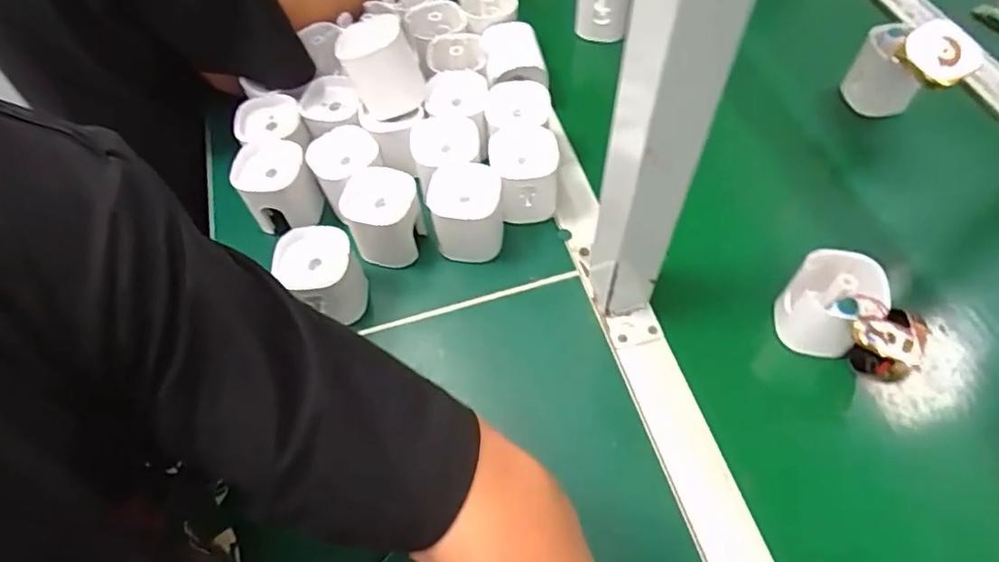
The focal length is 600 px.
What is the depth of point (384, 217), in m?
0.47
